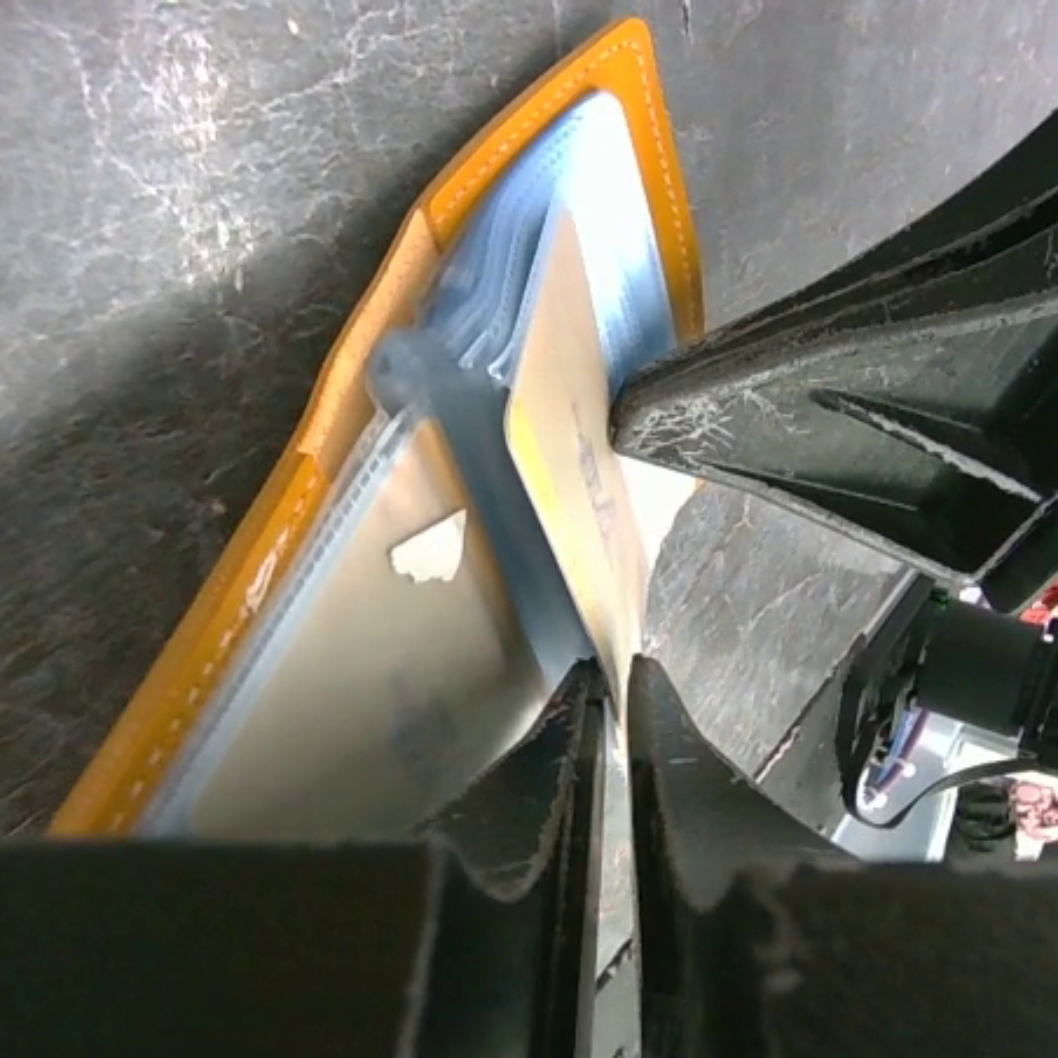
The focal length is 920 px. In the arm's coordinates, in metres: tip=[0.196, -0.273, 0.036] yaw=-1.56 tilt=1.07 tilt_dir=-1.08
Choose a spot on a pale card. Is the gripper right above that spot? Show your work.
Pale card: pixel (382, 635)
Where the gripper would land: (531, 656)
Offset right in the image ≈ -0.030 m
Offset up in the image ≈ 0.018 m
Image right, in the arm's axes = (cos(yaw), sin(yaw)) = (cos(-1.56), sin(-1.56)) = (0.011, -1.000)
Image up, in the arm's axes = (-sin(yaw), cos(yaw)) = (1.000, 0.011)
Move = offset right × image right + offset up × image up = -0.030 × (0.011, -1.000) + 0.018 × (1.000, 0.011) = (0.018, 0.030) m
Target = tip + move = (0.196, -0.273) + (0.018, 0.030) = (0.214, -0.243) m
Length of the move = √(0.018² + 0.030²) = 0.035 m
Lined up (within 0.02 m)? 0.035 ≥ 0.02, so no
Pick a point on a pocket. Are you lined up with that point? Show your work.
Pocket: pixel (471, 314)
Where the gripper would land: (531, 656)
Offset right in the image ≈ -0.011 m
Offset up in the image ≈ 0.059 m
Image right, in the arm's axes = (cos(yaw), sin(yaw)) = (cos(-1.56), sin(-1.56)) = (0.011, -1.000)
Image up, in the arm's axes = (-sin(yaw), cos(yaw)) = (1.000, 0.011)
Move = offset right × image right + offset up × image up = -0.011 × (0.011, -1.000) + 0.059 × (1.000, 0.011) = (0.059, 0.012) m
Target = tip + move = (0.196, -0.273) + (0.059, 0.012) = (0.255, -0.261) m
Length of the move = √(0.059² + 0.012²) = 0.060 m
Lined up (within 0.02 m)? 0.060 ≥ 0.02, so no
